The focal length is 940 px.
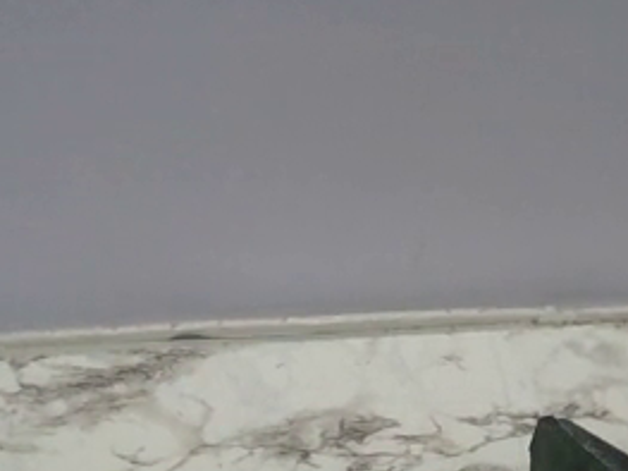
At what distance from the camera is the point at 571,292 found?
679 mm

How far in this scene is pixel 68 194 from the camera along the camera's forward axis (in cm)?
56.3

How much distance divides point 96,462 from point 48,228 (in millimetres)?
149

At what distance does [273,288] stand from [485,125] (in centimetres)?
18.4

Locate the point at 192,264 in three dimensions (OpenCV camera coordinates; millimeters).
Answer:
(-80, 19, 617)

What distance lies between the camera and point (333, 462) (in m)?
0.58

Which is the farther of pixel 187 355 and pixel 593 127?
pixel 187 355

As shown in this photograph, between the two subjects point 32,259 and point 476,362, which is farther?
point 476,362

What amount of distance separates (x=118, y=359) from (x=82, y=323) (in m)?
0.04

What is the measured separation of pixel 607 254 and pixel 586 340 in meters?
0.06

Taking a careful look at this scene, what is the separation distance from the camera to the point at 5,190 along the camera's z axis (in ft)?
1.82

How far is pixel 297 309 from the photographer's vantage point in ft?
2.17

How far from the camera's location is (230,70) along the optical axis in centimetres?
50.8

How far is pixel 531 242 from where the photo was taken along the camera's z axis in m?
0.64

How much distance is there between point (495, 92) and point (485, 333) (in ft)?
0.65

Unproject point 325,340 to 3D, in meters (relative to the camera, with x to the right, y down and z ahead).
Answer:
(0.008, 0.074, 0.651)

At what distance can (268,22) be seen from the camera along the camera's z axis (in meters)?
0.49

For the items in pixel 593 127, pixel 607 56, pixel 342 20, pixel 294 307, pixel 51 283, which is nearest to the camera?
pixel 342 20

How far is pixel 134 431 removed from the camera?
0.59 m

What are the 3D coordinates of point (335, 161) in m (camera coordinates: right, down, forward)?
(0.013, -0.043, 0.564)

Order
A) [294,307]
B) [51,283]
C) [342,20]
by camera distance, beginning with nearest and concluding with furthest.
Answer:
[342,20] < [51,283] < [294,307]

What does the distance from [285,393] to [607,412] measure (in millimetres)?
216

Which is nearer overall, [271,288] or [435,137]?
[435,137]
